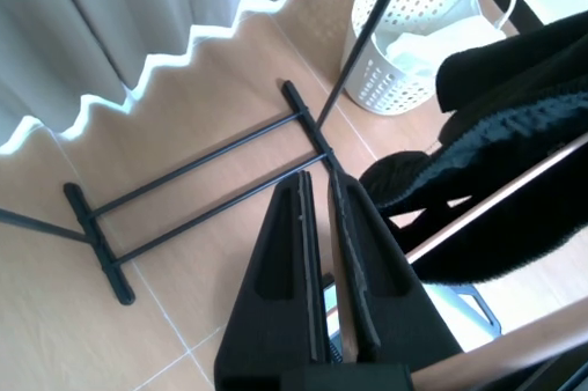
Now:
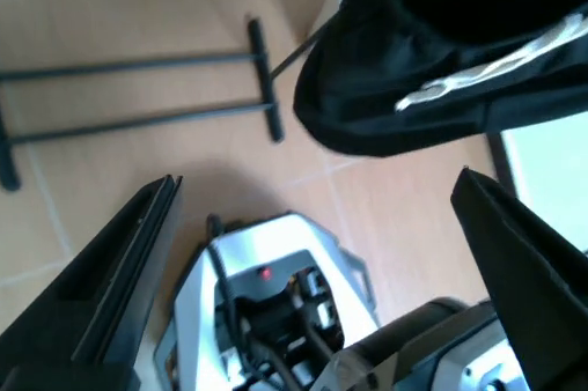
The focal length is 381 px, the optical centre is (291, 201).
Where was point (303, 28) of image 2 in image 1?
[334, 69]
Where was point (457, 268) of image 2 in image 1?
out of view
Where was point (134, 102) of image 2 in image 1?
[204, 194]
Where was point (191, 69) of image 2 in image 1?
[244, 148]
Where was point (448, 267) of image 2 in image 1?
[579, 255]
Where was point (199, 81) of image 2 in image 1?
[253, 155]
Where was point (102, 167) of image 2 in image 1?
[193, 260]
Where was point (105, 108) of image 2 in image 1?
[182, 208]
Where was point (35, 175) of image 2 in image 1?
[143, 284]
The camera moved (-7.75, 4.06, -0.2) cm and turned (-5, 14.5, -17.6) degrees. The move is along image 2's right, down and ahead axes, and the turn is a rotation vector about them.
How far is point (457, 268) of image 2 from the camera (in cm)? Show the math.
Match in image 1: out of view, so can't triangulate
Estimated depth ≈ 160.4 cm
